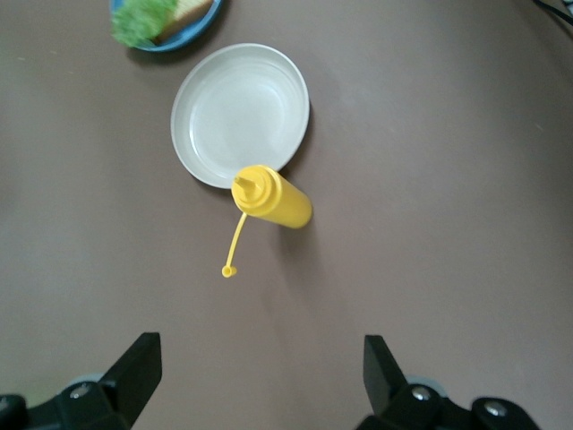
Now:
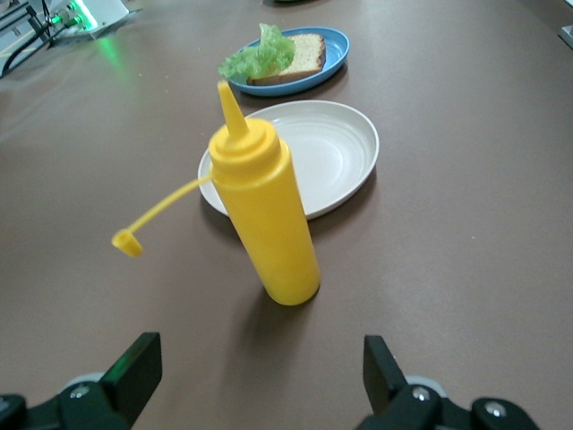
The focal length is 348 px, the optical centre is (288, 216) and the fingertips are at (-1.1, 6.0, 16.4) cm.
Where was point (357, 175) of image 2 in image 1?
[296, 107]
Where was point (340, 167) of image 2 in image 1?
[281, 104]
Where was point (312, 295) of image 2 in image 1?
[310, 215]
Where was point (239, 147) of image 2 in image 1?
[259, 195]
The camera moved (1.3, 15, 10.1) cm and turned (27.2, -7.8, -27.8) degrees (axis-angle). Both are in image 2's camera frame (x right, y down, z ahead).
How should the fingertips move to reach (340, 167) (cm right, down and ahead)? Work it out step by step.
In image 1: (281, 104)
Lens distortion: small
Without the rotation = (281, 104) rotated by (-27.2, 7.8, 27.8) degrees = (340, 288)
Parallax in y = 288 - 167 = 121 px
Pixels from centre = 288 - 216 = 72 px
Depth = (focal length · move down - pixels from centre · move ahead) / parallax = (348 · 15 - 72 · 10.1) / 121 = (5220 - 727.2) / 121 = 4492.8 / 121 = 37.1 cm
Right of the camera = (x - centre x) · depth / focal length = (340 - 288) · 37.1 / 348 = 5.5 cm
Down from the camera = (y - centre y) · depth / focal length = (167 - 216) · 37.1 / 348 = -5.2 cm
From the fingertips = (right, down, depth) - fingertips = (5.5, -5.2, 37.1) - (-1.1, 6.0, 16.4) = (6.6, -11.2, 20.7) cm
Would closing now pinch that exact spot? no
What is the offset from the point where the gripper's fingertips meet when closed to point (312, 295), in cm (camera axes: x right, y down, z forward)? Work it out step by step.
In image 1: (310, 215)
Lens distortion: small
Without the rotation = (310, 215) rotated by (-27.2, 7.8, 27.8) degrees = (317, 414)
Parallax in y = 414 - 295 = 119 px
Pixels from centre = 414 - 216 = 198 px
Depth = (focal length · move down - pixels from centre · move ahead) / parallax = (348 · 15 - 198 · 10.1) / 119 = (5220 - 1999.8) / 119 = 3220.2 / 119 = 27.1 cm
Right of the camera = (x - centre x) · depth / focal length = (312 - 288) · 27.1 / 348 = 1.9 cm
Down from the camera = (y - centre y) · depth / focal length = (295 - 216) · 27.1 / 348 = 6.2 cm
From the fingertips = (right, down, depth) - fingertips = (1.9, 6.2, 27.1) - (-1.1, 6.0, 16.4) = (3.0, 0.2, 10.7) cm
Would closing now pinch that exact spot? no
